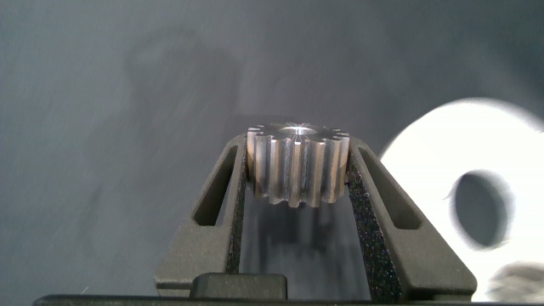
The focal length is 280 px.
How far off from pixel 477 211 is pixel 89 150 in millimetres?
236

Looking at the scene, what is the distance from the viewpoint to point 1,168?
148mm

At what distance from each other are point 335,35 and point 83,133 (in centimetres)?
16.6

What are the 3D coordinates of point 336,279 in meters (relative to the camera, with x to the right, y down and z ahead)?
(0.038, 0.074, 0.160)

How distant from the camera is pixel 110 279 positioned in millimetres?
146

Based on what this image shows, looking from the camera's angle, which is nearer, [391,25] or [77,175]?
[77,175]

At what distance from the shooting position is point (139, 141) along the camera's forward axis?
15.9 cm

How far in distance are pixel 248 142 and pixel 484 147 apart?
0.158 m

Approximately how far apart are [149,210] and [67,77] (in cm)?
9.2

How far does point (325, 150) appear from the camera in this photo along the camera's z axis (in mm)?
102

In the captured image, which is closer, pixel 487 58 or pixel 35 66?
pixel 35 66

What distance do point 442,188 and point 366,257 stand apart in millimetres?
109

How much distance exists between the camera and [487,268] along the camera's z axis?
16.3cm

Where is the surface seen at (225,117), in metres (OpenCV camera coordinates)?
(-0.028, -0.021, 0.166)

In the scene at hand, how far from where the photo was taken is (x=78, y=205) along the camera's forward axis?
150mm

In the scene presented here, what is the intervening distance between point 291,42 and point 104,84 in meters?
0.118

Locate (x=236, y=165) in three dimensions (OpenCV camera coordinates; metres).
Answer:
(-0.012, 0.004, 0.098)

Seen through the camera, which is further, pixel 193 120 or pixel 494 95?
pixel 494 95

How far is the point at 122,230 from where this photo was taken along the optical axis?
150 millimetres

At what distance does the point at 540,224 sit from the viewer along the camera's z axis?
0.169 meters

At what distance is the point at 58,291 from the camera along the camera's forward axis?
0.467 feet
